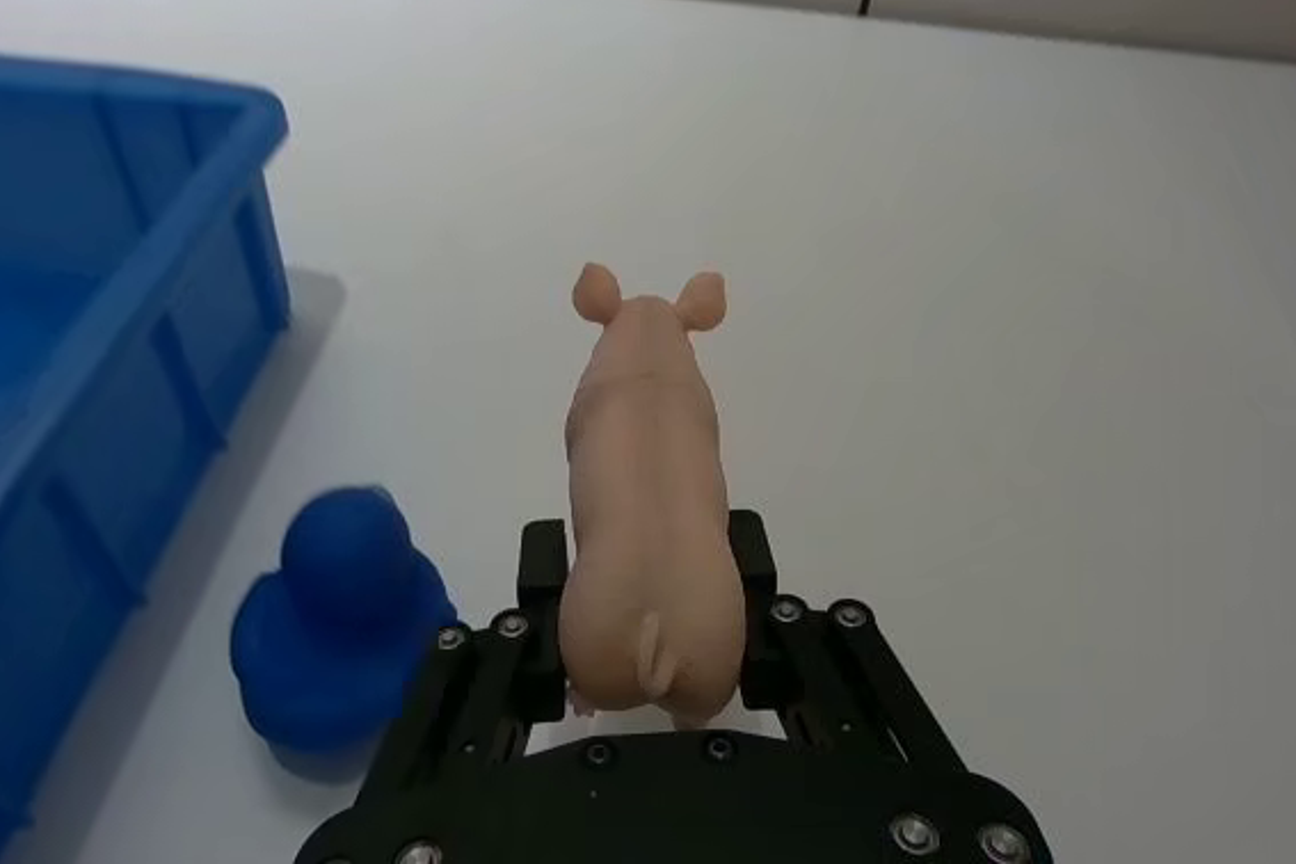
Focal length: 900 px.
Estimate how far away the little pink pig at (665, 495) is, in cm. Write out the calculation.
Physical size ~ 2.6 cm
Opposite edges: (570, 492), (725, 497)
Size in pixels = sqrt((725 - 570)**2 + (497 - 492)**2) = 155 px
Depth = focal length * physical size / size in pixels = 900 * 2.6 / 155 = 15.1 cm
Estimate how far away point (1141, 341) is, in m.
0.303
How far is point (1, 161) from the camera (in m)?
0.259
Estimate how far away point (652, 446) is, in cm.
15.4
